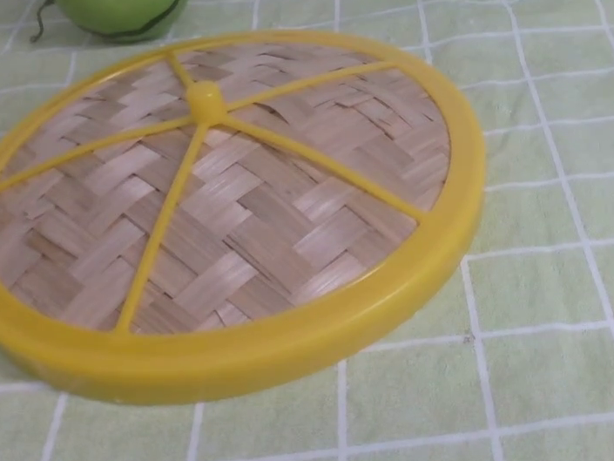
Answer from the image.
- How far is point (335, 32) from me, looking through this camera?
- 433 mm
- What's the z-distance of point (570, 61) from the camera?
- 382 mm
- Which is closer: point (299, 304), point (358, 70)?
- point (299, 304)
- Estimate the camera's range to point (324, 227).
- 285 mm
